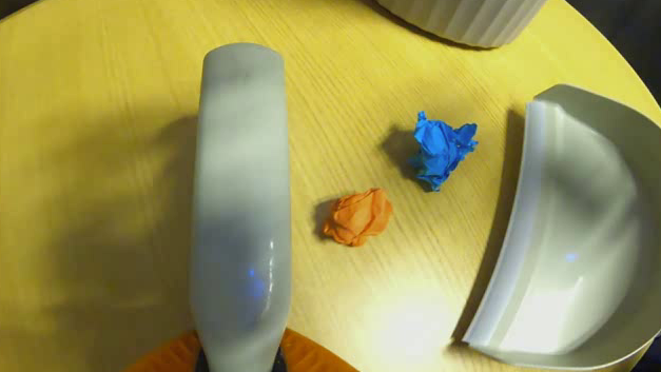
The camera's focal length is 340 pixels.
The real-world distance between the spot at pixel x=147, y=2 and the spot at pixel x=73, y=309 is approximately 266 mm.
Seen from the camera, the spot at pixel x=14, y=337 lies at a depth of 116 mm.
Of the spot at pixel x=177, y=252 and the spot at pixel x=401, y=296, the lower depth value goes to the spot at pixel x=177, y=252.
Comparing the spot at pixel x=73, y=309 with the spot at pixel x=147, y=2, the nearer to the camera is the spot at pixel x=73, y=309.
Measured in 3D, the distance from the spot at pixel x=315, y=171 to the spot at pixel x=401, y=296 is 98 mm.
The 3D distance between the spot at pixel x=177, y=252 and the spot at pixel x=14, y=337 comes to 132 mm.
